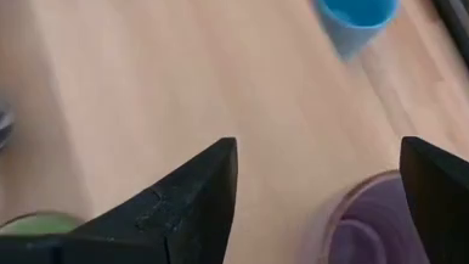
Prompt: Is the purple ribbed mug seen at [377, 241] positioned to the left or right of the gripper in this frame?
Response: right

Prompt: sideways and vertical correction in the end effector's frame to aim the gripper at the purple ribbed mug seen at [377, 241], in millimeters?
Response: Move 48 mm right and 130 mm down.

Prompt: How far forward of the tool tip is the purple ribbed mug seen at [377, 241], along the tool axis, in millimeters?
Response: Something like 109 mm.

